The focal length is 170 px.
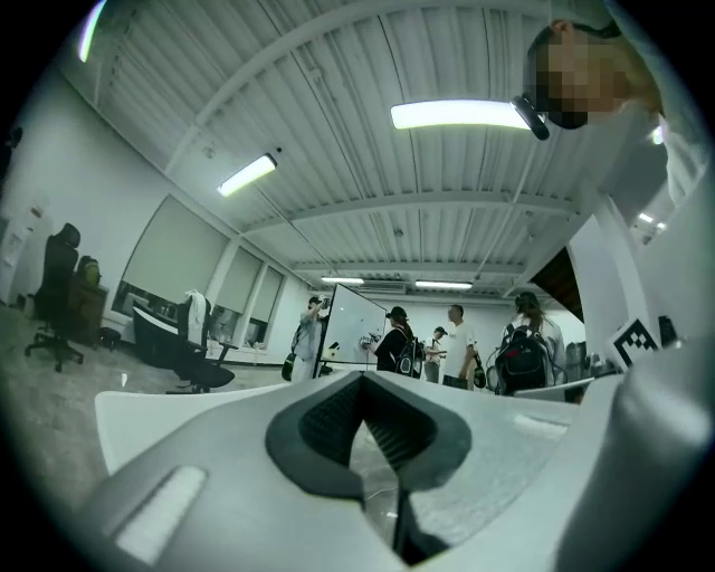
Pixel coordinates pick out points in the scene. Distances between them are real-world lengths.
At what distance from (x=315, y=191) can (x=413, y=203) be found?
1.281 m

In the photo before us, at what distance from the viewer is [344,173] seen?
5.687 feet

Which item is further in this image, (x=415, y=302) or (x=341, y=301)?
(x=415, y=302)

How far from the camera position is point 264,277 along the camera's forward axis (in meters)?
3.820

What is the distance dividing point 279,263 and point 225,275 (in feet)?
4.455

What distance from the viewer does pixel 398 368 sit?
1.517m

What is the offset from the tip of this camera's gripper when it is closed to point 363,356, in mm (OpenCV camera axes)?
(51, 855, 1953)

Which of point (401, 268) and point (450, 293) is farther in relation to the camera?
point (450, 293)

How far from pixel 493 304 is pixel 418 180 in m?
3.710

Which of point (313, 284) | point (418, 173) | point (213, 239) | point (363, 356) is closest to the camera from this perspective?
point (418, 173)

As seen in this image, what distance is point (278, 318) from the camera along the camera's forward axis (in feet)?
13.377

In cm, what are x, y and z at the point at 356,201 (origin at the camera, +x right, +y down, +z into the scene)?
(-2.7, -110.8, 206.9)

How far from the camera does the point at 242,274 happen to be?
3300 mm

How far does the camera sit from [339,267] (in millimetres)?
3824

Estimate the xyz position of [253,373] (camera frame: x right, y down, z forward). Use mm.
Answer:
(-2096, 1736, 2798)

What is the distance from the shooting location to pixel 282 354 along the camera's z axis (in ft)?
13.410

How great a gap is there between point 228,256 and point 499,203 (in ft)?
14.528

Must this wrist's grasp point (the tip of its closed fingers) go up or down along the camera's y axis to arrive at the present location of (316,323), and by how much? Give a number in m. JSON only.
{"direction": "down", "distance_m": 0.391}

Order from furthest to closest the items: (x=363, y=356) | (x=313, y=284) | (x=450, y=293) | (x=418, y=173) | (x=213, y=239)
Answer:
(x=313, y=284) > (x=450, y=293) > (x=213, y=239) > (x=363, y=356) > (x=418, y=173)

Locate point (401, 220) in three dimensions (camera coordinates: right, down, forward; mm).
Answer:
(618, -954, 2319)

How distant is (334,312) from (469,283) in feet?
8.851

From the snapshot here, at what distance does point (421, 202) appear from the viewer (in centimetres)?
173.1

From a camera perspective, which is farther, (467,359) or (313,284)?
(313,284)

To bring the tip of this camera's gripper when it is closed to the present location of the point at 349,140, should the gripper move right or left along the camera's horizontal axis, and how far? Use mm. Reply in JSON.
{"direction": "left", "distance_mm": 105}

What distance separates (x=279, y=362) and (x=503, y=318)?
19.096 ft

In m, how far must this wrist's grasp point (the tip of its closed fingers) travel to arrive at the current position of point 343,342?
1.821

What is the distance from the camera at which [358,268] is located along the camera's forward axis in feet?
11.955
